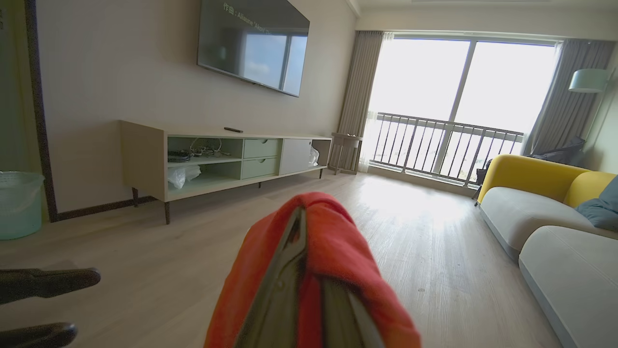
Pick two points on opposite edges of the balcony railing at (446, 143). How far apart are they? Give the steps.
Physical span ≈ 75.8 cm
Edge pixels: (442, 178), (450, 121)
Span in pixels = √((450 - 442)² + (178 - 121)²) = 58 px
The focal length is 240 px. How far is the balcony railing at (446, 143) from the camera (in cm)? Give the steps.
Distance from the camera = focal length × physical span / span in pixels = 240 × 75.8 / 58 = 313.7 cm
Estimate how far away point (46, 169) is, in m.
1.071
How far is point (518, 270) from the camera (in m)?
1.345
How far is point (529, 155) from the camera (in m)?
2.697
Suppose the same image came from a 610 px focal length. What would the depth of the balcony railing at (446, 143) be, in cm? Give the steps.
Distance from the camera = focal length × physical span / span in pixels = 610 × 75.8 / 58 = 797.2 cm
